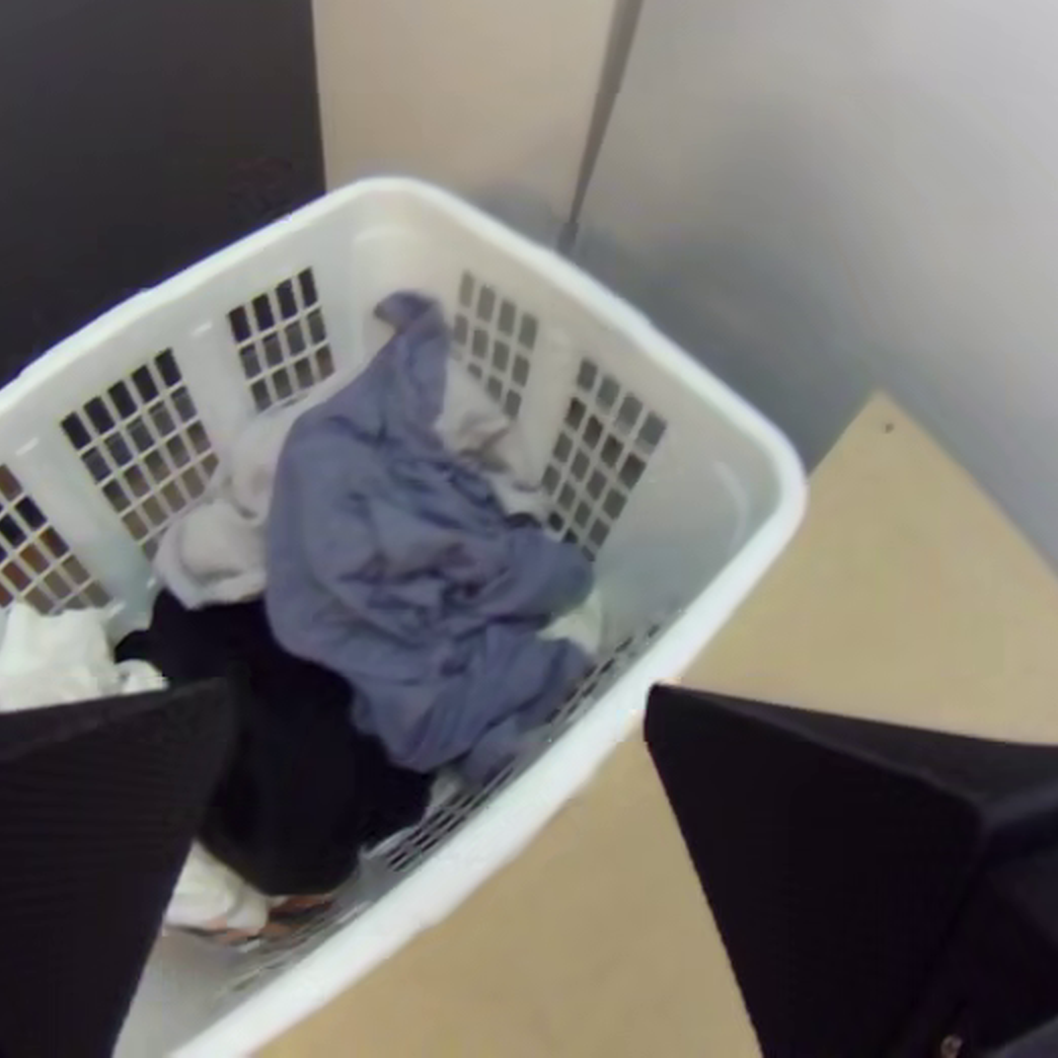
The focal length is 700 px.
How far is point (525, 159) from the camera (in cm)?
74.7
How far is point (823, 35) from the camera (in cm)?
38.8
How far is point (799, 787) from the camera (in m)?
0.07
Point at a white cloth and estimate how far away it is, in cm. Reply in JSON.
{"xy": [213, 540], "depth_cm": 52.6}
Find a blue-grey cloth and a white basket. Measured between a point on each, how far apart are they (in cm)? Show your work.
Blue-grey cloth: pixel (422, 584), depth ≈ 47.5 cm
White basket: pixel (23, 511), depth ≈ 45.6 cm
Difference in the image plane ≈ 30.2 cm
Depth difference = 47.5 - 45.6 = 1.9 cm
Distance = √(difference in the image plane² + depth difference²) = √(30.2² + 1.9²) = 30.3 cm
